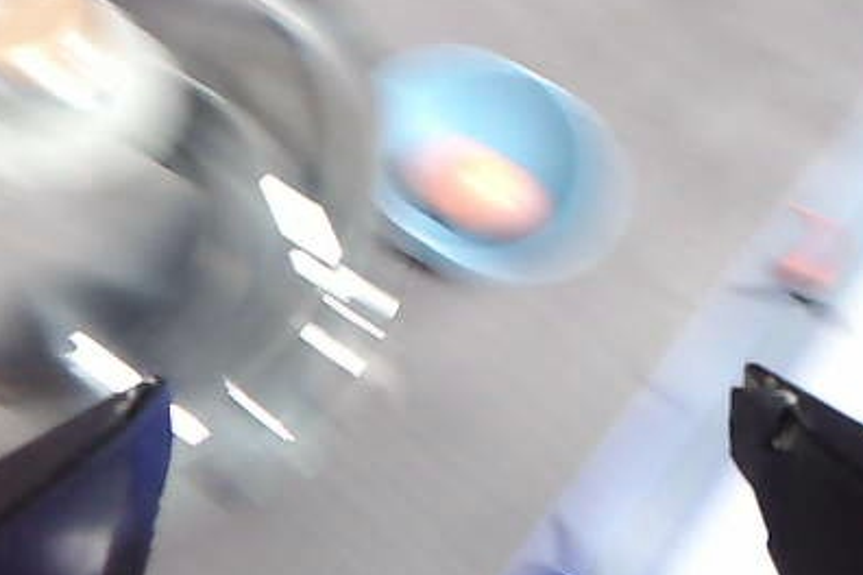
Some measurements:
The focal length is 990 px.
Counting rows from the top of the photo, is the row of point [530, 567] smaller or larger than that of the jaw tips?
Larger
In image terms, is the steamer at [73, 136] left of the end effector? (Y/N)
Y
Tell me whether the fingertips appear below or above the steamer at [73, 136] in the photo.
Below
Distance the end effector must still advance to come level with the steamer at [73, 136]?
Roughly 17 centimetres
